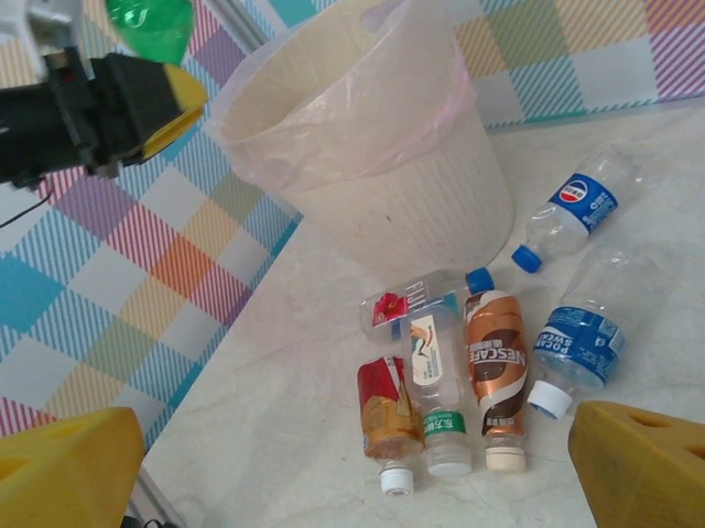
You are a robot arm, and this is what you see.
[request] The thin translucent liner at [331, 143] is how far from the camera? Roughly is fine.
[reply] 0.37 metres
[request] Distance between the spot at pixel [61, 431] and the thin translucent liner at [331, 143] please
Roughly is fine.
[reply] 0.33 metres
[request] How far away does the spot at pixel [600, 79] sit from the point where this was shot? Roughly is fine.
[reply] 0.57 metres
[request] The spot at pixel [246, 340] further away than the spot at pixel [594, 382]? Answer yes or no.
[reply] yes
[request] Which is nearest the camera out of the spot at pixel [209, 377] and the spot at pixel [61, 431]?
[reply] the spot at pixel [61, 431]
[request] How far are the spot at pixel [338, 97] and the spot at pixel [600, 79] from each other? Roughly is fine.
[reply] 0.43 metres
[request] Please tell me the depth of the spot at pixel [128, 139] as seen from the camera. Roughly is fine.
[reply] 0.30 metres
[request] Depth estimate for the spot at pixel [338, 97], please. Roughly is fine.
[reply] 0.35 metres
